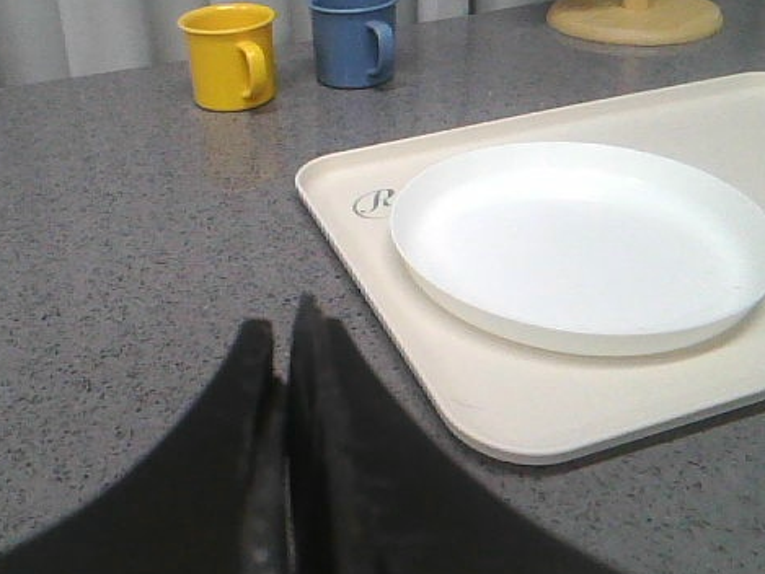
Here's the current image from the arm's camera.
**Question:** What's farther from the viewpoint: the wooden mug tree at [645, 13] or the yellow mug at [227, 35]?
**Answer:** the wooden mug tree

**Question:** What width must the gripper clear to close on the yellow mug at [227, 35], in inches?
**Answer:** 2.6 inches

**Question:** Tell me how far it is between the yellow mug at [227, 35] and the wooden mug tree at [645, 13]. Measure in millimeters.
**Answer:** 398 millimeters

